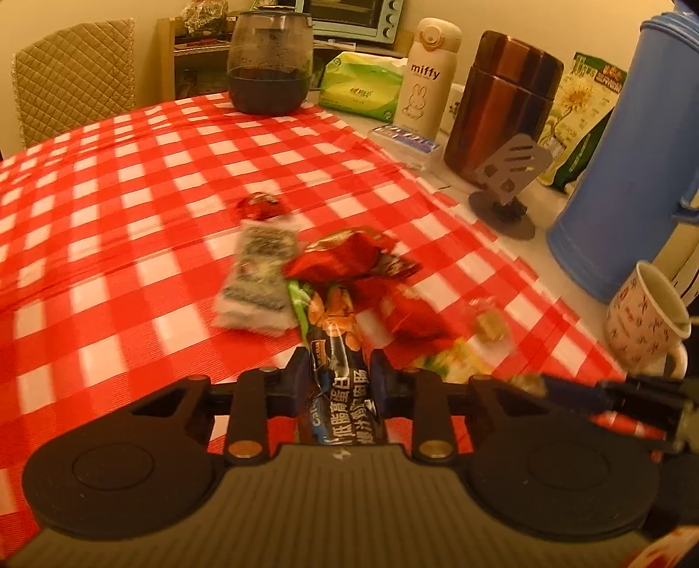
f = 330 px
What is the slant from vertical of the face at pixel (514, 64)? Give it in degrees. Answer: 7
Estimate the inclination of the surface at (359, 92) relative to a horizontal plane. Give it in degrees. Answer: 63
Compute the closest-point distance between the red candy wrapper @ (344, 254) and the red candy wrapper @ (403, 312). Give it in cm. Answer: 1.7
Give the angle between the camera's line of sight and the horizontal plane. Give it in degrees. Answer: 47
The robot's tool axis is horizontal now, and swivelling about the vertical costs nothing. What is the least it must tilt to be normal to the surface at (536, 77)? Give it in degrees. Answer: 6
